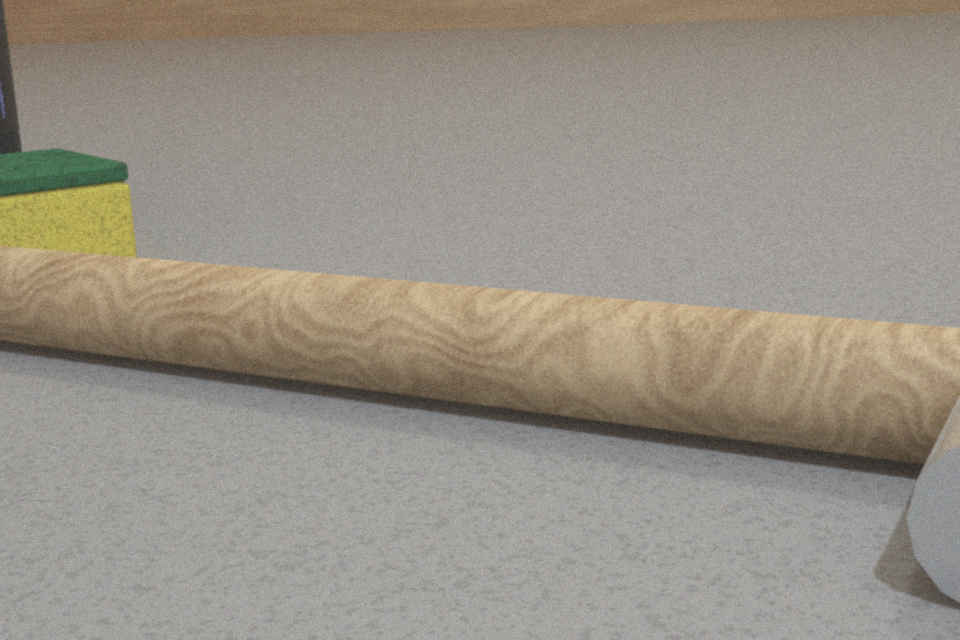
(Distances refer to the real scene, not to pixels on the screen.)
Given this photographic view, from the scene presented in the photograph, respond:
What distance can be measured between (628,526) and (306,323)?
96 millimetres

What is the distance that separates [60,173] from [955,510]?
0.311m

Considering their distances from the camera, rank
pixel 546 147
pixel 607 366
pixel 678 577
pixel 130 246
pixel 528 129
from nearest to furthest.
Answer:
pixel 678 577 → pixel 607 366 → pixel 130 246 → pixel 546 147 → pixel 528 129

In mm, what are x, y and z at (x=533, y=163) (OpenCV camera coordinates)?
(27, -79, 637)

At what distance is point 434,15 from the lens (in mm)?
2668

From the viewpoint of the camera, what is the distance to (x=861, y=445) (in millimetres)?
225

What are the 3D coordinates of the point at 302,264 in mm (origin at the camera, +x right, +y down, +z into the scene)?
(-59, -18, 420)

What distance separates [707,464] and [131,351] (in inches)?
5.72

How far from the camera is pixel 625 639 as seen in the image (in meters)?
0.173

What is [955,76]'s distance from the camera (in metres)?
1.054

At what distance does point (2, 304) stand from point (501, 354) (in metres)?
0.140

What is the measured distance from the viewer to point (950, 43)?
4.983ft

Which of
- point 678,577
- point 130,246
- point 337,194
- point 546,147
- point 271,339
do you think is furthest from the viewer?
point 546,147

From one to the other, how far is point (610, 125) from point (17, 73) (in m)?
1.096

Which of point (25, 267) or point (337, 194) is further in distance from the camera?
point (337, 194)

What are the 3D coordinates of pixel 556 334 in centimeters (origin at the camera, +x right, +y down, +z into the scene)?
(1.5, 0.3, 24.8)

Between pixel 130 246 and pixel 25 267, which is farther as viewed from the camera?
pixel 130 246

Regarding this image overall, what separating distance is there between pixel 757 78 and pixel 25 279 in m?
0.894

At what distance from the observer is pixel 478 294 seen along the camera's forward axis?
0.262 m

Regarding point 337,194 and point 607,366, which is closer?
point 607,366

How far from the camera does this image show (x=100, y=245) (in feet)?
1.362

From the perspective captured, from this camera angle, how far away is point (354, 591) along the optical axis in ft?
0.624

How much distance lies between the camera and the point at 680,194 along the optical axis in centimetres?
52.9
